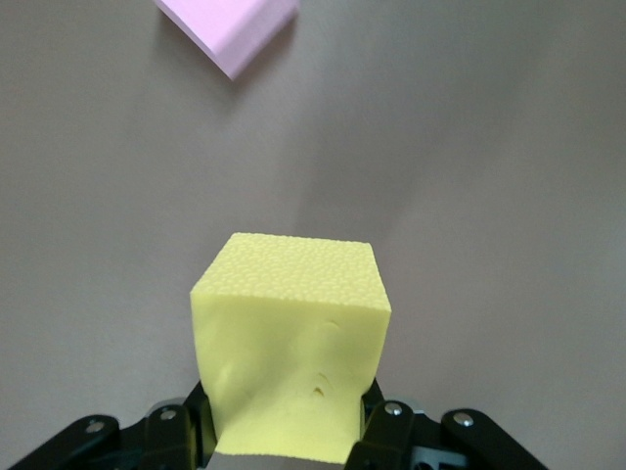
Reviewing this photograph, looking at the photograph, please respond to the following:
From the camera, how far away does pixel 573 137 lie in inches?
10.61

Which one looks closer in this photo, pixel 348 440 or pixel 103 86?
pixel 348 440

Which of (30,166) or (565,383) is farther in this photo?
(565,383)

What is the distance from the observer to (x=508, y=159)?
268 millimetres

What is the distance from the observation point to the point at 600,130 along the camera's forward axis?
0.27 m

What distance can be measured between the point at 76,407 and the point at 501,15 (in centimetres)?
40.5

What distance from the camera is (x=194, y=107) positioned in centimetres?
24.5

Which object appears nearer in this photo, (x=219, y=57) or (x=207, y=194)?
(x=219, y=57)

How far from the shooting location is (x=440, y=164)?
0.27m

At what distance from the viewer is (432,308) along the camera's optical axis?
28.4cm

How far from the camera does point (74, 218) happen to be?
9.87 inches

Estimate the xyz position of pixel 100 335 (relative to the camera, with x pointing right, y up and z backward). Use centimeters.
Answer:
(-15.2, -7.0, -26.5)

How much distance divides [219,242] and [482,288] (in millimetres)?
196

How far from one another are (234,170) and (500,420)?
0.942 feet

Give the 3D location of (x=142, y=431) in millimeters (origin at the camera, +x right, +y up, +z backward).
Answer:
(-51, -58, -111)

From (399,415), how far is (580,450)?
0.31 meters

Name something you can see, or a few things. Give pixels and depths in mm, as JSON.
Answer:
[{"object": "yellow block", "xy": [290, 334], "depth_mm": 117}, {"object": "pink block", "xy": [230, 25], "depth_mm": 188}]

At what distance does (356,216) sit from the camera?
26.7 cm
